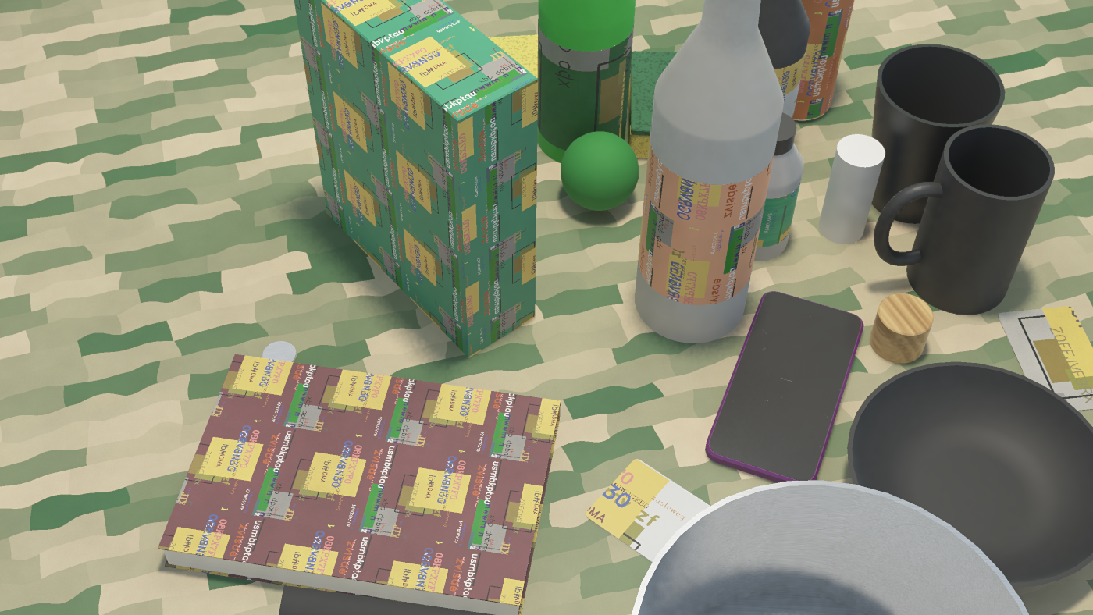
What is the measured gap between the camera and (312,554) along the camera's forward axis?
79.7 cm

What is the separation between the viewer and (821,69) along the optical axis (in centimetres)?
103.0

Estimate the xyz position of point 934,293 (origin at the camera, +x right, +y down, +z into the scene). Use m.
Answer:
(0.266, -0.009, 0.944)

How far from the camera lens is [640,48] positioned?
3.697 feet

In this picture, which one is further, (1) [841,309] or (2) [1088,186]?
(2) [1088,186]

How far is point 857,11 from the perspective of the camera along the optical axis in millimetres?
1162

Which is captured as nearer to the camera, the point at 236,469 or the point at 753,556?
the point at 753,556

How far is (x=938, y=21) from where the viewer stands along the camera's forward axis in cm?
115.5

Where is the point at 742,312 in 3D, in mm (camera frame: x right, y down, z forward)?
(134, 3, 941)

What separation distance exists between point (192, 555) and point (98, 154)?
37.4cm

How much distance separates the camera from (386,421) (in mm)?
858

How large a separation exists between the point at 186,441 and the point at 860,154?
48.5cm

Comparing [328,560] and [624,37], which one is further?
[624,37]

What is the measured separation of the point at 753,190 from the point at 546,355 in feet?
0.608

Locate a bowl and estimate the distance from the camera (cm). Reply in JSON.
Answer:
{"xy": [984, 463], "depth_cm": 86.5}

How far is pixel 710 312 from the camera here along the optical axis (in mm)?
906

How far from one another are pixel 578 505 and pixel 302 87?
17.27 inches

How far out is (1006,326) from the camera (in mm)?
941

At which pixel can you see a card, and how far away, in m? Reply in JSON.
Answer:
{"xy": [1053, 351], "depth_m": 0.928}
